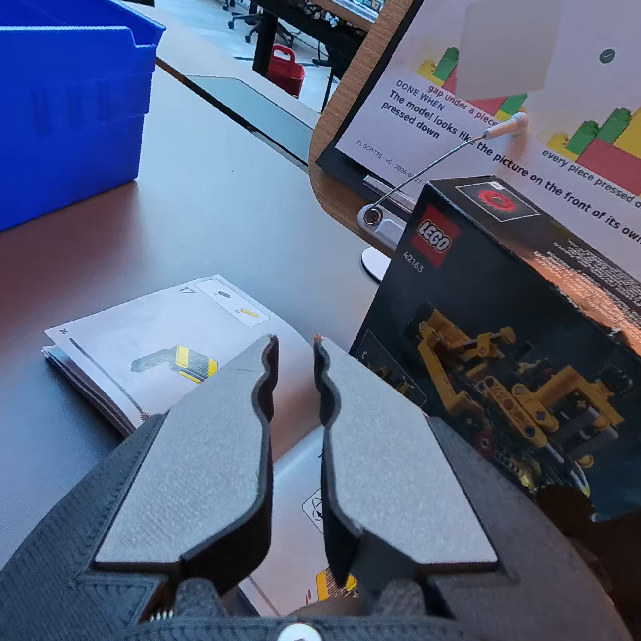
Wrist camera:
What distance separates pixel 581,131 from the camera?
Roughly 23.6 cm
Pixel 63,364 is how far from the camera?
Roughly 17.3 cm
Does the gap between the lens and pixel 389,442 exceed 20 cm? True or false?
False
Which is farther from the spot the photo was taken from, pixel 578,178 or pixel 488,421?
Pixel 578,178
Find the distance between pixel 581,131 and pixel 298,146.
Roughly 33.7 cm
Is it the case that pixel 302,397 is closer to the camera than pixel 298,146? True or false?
True
